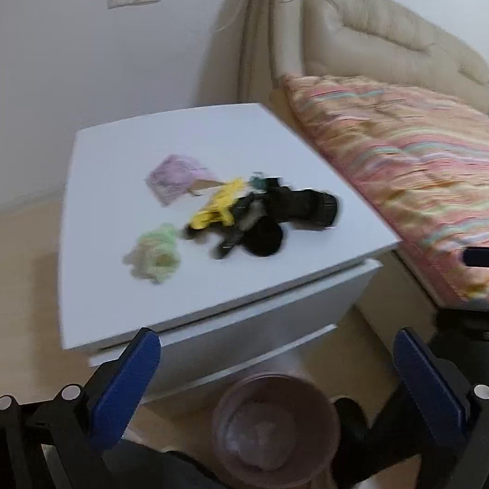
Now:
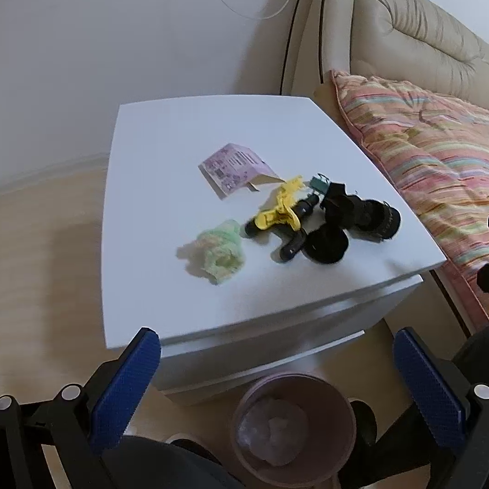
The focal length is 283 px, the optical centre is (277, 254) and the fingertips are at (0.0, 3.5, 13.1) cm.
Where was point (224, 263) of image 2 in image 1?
[163, 263]
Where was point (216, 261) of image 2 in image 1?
[154, 262]
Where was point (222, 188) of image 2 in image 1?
[165, 196]
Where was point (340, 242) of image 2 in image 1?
[275, 234]
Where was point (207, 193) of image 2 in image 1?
[150, 203]
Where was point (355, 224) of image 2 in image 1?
[291, 215]
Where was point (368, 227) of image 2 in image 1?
[307, 217]
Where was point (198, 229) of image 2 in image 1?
[138, 235]
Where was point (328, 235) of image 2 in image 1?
[263, 229]
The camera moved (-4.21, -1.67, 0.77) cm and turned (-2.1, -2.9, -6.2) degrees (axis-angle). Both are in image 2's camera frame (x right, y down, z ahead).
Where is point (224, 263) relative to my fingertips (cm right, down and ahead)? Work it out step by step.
Same point in image 1: (163, 263)
Lens distortion: too large to triangulate
Depth by eye ≈ 21.1 cm
Right of the camera = (x − centre x) × depth ÷ focal length = (224 − 277) × 21.1 ÷ 283 = -4.0 cm
Down from the camera = (y − centre y) × depth ÷ focal length = (263 − 254) × 21.1 ÷ 283 = 0.7 cm
Offset = (right, down, depth) − fingertips = (-4.0, 0.7, 21.1) − (0.0, 3.5, 13.1) = (-4.0, -2.8, 8.0) cm
Between the fingers? no
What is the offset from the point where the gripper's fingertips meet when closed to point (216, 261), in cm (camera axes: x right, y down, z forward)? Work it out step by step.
Same point in image 1: (154, 262)
Lens distortion: too large to triangulate
Depth by eye ≈ 20.5 cm
Right of the camera = (x − centre x) × depth ÷ focal length = (216 − 277) × 20.5 ÷ 283 = -4.4 cm
Down from the camera = (y − centre y) × depth ÷ focal length = (261 − 254) × 20.5 ÷ 283 = 0.5 cm
Offset = (right, down, depth) − fingertips = (-4.4, 0.5, 20.5) − (0.0, 3.5, 13.1) = (-4.4, -3.0, 7.4) cm
Between the fingers? no
